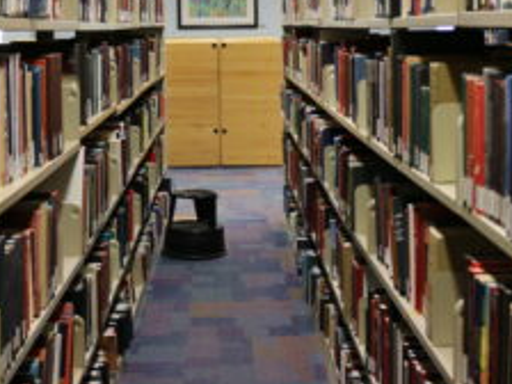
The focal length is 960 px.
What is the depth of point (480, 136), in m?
1.758
